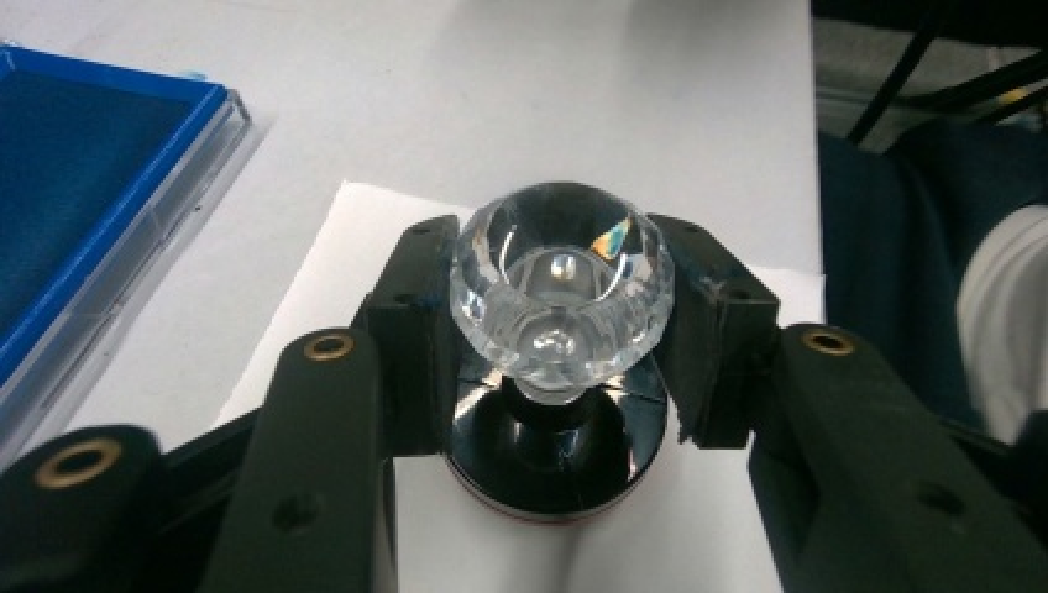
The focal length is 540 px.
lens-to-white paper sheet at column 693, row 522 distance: 0.124 m
